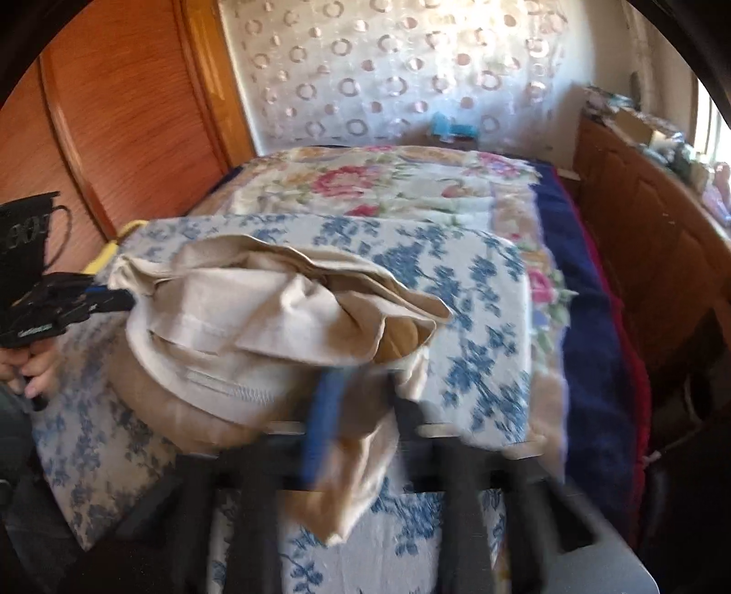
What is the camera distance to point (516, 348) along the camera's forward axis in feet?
0.574

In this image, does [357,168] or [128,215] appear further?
[357,168]

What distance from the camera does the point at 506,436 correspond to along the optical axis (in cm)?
13.8

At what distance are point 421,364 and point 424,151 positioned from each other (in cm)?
119.1

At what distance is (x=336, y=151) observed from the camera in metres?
1.231

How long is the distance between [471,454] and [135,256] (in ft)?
1.742

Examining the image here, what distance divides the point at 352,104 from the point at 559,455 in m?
2.115

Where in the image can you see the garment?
[274,320]

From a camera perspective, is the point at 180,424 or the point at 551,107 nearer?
the point at 180,424

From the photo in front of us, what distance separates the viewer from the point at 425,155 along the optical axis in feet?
3.520

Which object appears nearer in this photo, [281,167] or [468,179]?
[468,179]

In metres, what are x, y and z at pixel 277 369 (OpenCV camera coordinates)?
(-0.038, 0.031, 0.126)

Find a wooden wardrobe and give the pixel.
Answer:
(114, 114)

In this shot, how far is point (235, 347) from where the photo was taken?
134 mm

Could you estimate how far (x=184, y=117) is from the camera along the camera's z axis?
876mm

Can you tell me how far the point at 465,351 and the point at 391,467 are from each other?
0.093m

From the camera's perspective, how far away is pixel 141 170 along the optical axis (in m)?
0.769

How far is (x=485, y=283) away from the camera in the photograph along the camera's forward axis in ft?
0.715

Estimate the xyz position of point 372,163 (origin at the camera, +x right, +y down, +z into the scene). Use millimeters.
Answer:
(61, -590, 1090)
